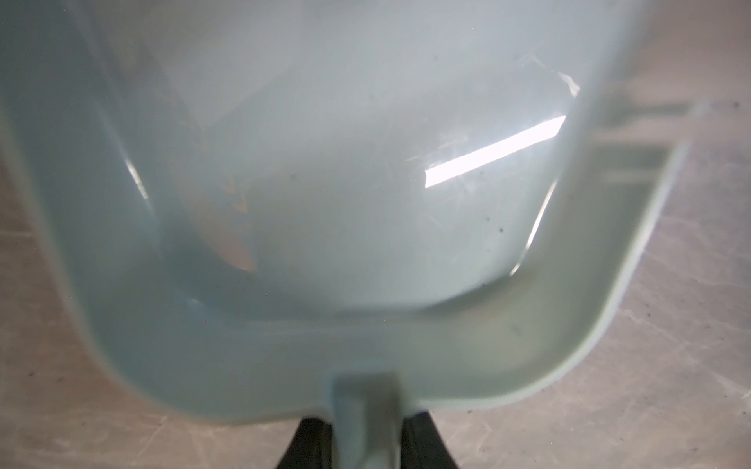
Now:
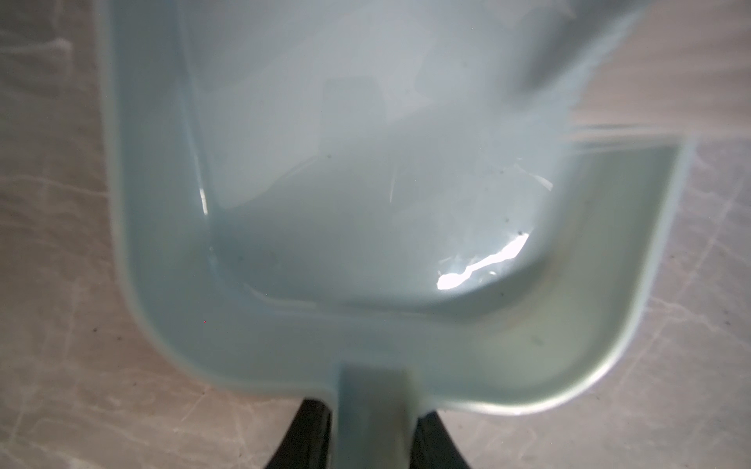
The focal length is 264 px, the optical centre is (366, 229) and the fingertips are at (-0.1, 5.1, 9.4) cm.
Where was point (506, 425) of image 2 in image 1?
[463, 423]
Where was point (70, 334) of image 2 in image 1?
[4, 381]
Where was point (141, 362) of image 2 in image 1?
[87, 401]
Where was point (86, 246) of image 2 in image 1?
[10, 289]
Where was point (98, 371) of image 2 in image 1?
[40, 415]
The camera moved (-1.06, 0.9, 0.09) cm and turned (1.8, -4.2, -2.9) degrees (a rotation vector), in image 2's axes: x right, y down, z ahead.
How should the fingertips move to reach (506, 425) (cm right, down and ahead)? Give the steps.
Match in image 1: (463, 423)
Lens distortion: small
With the camera's turn undone = (463, 423) rotated by (-1.8, 4.2, 2.9) degrees = (478, 448)
Disparity in x = 478 - 506 = -28 px
Pixels from centre = 478 - 366 = 112 px
Depth = (focal length * move right - pixels from centre * move ahead) / disparity = (264 * (-1.06) - 112 * 0.09) / (-28) = (-279.84 - 10.08) / (-28) = -289.92 / (-28) = 10.4 cm
Right of the camera ≈ 5.6 cm
Down from the camera ≈ 7.3 cm
From the fingertips = (right, down, depth) - fingertips = (5.6, 7.3, 10.4) - (-0.1, 5.1, 9.4) = (5.7, 2.2, 1.0) cm
If I closed now, would that point be between the fingertips? no
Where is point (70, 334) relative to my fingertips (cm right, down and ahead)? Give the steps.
Match in image 1: (4, 381)
Lens distortion: small
With the camera's turn undone = (4, 381) rotated by (-1.8, 4.2, 2.9) degrees = (43, 361)
Disparity in x = 43 - 70 = -27 px
Pixels from centre = 43 - 366 = -323 px
Depth = (focal length * move right - pixels from centre * move ahead) / disparity = (264 * (-1.06) - (-323) * 0.09) / (-27) = (-279.84 - (-29.07)) / (-27) = -250.77 / (-27) = 9.3 cm
Right of the camera ≈ -10.5 cm
Down from the camera ≈ 3.5 cm
From the fingertips = (right, down, depth) - fingertips = (-10.5, 3.5, 9.3) - (-0.1, 5.1, 9.4) = (-10.4, -1.6, -0.1) cm
If I closed now, would that point be between the fingertips? no
